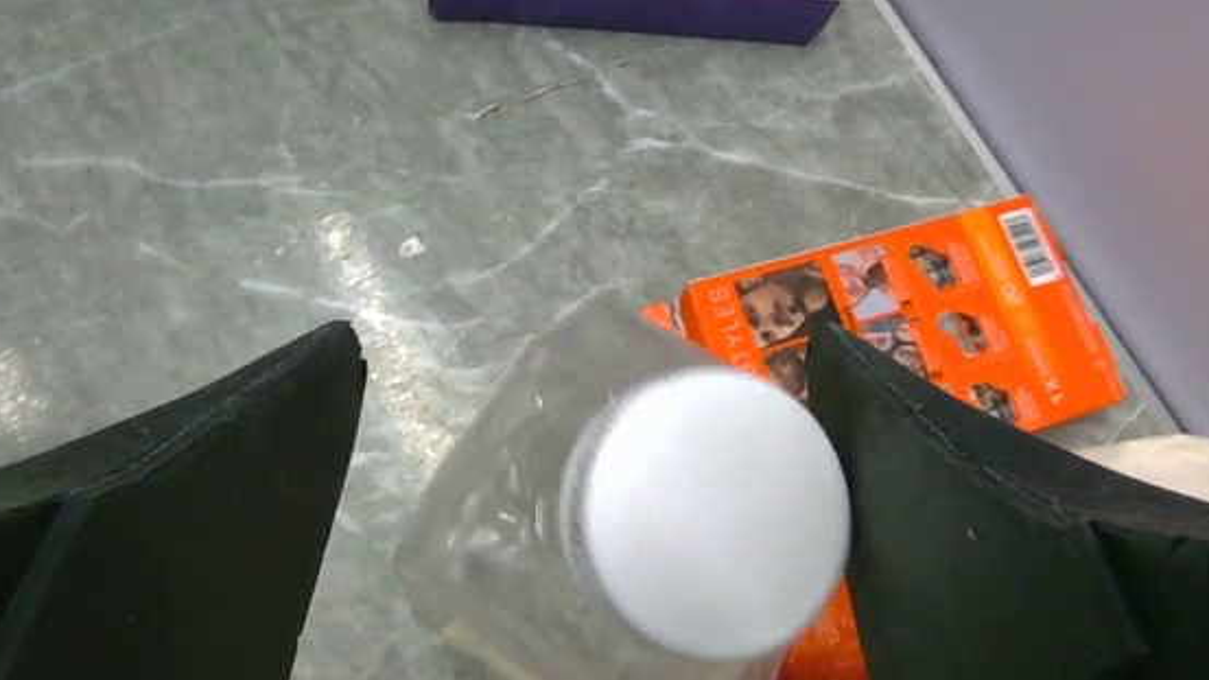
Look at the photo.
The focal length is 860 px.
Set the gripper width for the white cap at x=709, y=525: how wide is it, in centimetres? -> about 4 centimetres
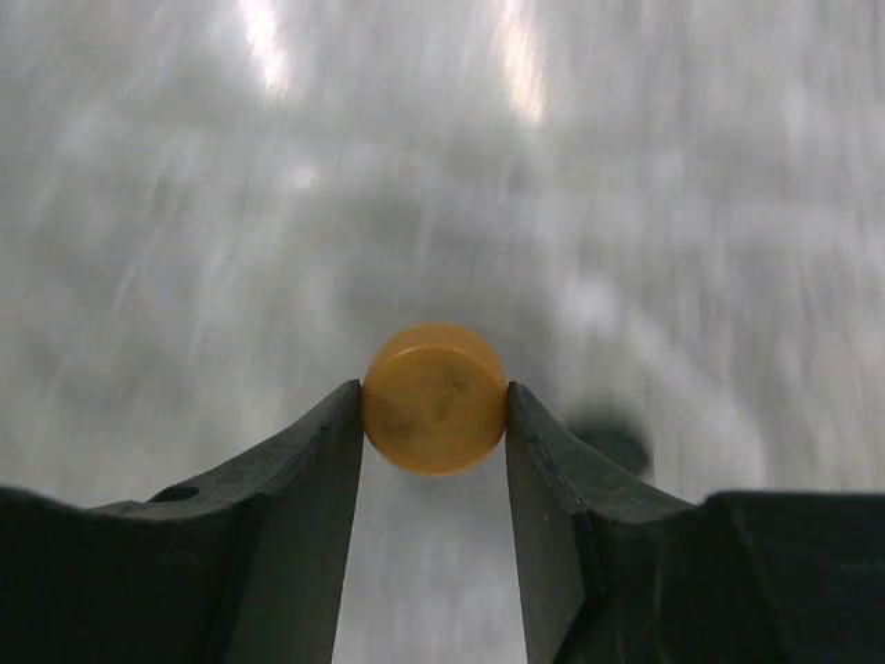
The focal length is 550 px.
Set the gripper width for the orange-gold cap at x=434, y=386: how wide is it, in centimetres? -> about 4 centimetres
